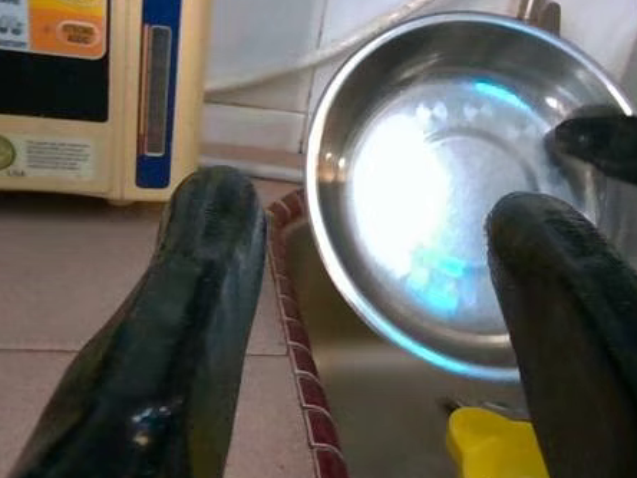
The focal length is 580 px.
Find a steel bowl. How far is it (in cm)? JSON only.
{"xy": [432, 121], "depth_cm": 28.3}
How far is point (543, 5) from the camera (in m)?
0.470
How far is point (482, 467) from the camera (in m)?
0.358
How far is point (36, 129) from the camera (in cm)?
28.5
